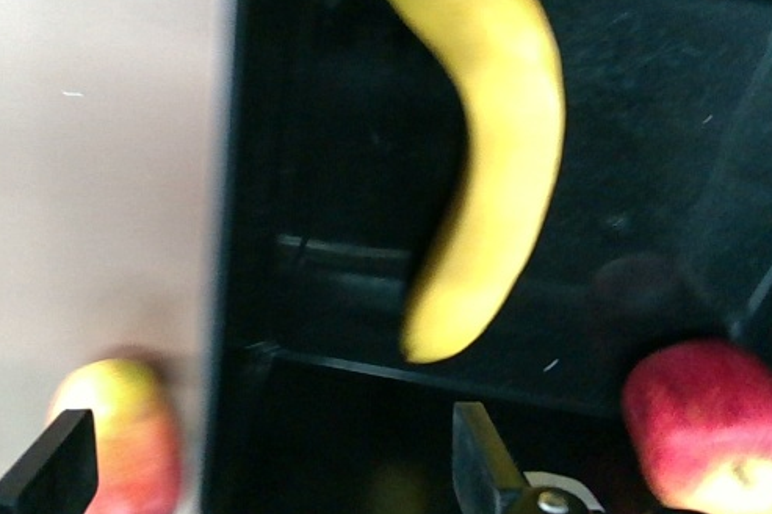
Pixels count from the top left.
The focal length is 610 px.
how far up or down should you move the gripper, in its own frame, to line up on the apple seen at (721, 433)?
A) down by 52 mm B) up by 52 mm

A) down by 52 mm

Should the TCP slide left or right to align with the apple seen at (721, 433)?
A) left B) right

B) right

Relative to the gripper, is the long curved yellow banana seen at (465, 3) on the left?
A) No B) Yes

A) No

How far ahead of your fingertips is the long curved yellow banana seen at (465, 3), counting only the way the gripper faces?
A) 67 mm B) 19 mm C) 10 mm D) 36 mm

A) 67 mm

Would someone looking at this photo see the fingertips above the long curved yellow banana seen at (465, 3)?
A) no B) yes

A) no

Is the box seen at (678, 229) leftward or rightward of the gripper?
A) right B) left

A) right

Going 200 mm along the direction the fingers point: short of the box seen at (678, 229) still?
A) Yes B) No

B) No

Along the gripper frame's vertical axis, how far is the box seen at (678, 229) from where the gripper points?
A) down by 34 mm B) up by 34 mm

B) up by 34 mm

